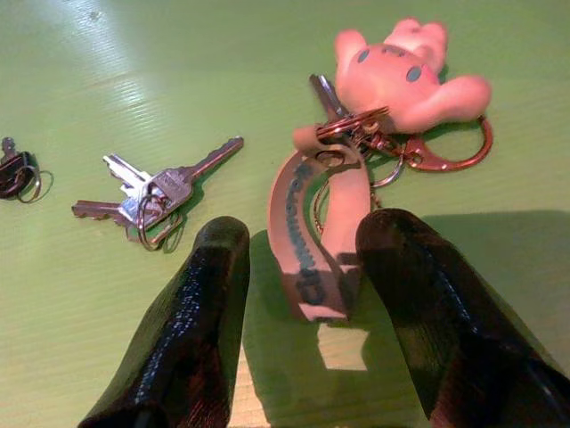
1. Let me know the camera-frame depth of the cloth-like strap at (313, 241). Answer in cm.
Around 11.8 cm.
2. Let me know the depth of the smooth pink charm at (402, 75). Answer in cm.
Around 11.4 cm.
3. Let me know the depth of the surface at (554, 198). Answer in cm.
Around 11.3 cm.
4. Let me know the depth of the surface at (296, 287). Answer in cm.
Around 10.6 cm.
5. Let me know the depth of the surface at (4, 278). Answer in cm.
Around 13.2 cm.
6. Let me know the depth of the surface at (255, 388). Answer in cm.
Around 10.3 cm.
